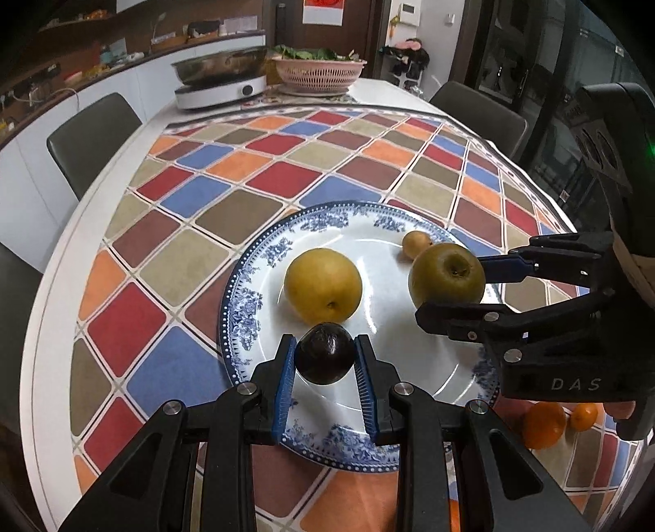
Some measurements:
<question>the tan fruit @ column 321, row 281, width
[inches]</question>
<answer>1.8 inches</answer>
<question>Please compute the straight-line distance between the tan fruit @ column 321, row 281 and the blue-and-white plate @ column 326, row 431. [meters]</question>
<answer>It comes to 0.086 meters.</answer>
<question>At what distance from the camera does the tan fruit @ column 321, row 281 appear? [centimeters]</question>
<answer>Somewhere near 14.1 centimeters.</answer>
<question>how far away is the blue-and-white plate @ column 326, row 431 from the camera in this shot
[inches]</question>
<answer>Roughly 4.8 inches.</answer>
